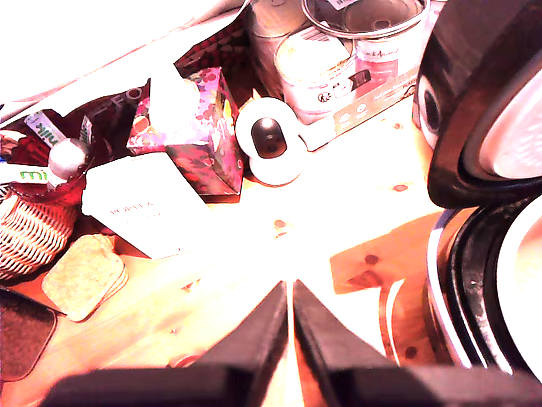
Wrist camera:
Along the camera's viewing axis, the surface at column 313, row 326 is 3.8 inches out.
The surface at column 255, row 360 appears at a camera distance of 3.2 inches.
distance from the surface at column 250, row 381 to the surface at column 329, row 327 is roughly 1.2 inches
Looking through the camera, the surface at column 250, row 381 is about 2.8 inches away.
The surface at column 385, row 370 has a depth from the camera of 2.2 inches.
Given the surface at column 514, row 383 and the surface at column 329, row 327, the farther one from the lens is the surface at column 329, row 327.
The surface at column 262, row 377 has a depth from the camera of 3.2 inches.
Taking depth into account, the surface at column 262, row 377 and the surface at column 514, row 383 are 1.8 inches apart.
